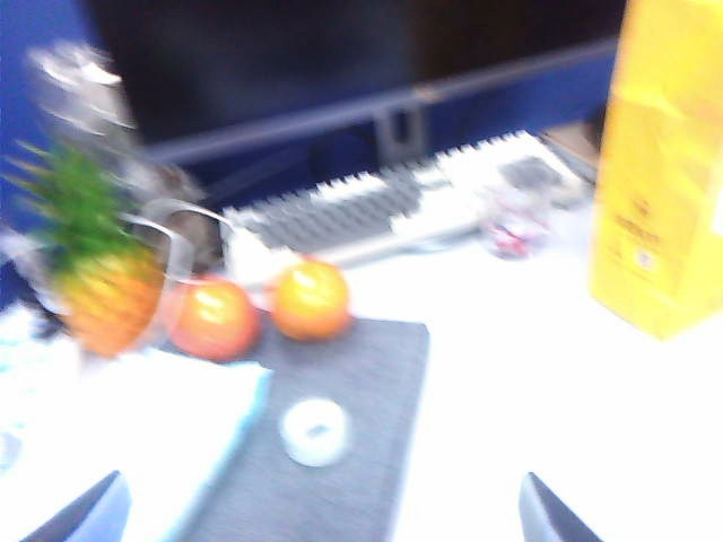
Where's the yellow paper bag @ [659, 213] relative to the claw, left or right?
The yellow paper bag? right.
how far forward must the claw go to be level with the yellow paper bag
It's 30.7 centimeters.
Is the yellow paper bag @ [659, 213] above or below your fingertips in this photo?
In the photo, the yellow paper bag @ [659, 213] is above the fingertips.
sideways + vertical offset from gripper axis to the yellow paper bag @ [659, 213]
It's 22.8 centimeters to the right and 7.4 centimeters down.
